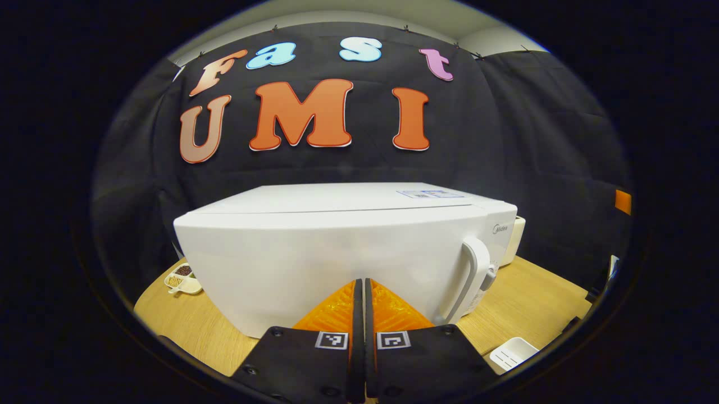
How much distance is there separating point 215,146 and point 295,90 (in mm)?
405

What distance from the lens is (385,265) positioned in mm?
156

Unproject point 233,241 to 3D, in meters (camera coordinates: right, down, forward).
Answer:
(-0.112, 0.036, 0.130)

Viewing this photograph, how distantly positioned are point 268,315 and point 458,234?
9.42 inches

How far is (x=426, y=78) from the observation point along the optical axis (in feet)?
1.989

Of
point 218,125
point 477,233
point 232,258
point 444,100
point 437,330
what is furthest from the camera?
point 444,100

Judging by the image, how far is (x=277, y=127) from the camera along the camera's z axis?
1.828 feet

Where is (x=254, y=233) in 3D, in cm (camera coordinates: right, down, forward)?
(-8.8, 2.7, 13.2)

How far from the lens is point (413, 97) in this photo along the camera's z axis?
0.624m

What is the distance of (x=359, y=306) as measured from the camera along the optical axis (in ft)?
0.351

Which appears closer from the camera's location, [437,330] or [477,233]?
[437,330]

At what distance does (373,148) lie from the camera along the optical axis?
2.138 ft

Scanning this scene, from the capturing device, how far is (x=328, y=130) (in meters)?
0.601

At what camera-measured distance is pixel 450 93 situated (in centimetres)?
63.6

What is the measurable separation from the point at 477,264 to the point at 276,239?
191 millimetres

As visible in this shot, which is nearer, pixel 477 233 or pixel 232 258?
pixel 232 258

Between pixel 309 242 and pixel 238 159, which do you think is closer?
pixel 309 242

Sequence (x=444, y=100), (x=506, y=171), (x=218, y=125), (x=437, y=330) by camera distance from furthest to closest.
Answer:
(x=506, y=171) > (x=444, y=100) > (x=218, y=125) > (x=437, y=330)

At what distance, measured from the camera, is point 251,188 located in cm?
60.0

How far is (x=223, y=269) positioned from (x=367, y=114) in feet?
2.279

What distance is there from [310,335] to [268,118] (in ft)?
2.358

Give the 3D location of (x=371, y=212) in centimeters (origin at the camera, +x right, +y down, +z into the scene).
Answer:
(1.2, 0.7, 16.8)

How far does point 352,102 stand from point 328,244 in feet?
2.164
